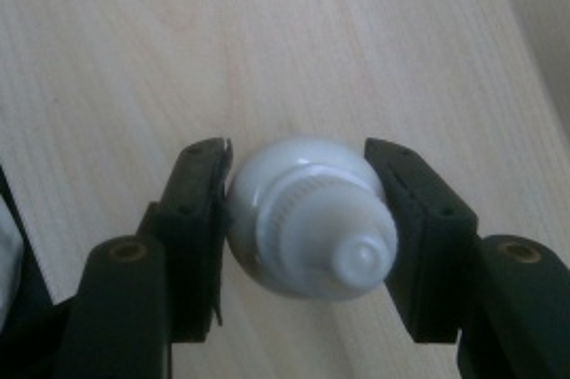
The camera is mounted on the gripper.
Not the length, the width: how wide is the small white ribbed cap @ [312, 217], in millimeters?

23 mm

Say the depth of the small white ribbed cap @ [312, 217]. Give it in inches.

2.9 in

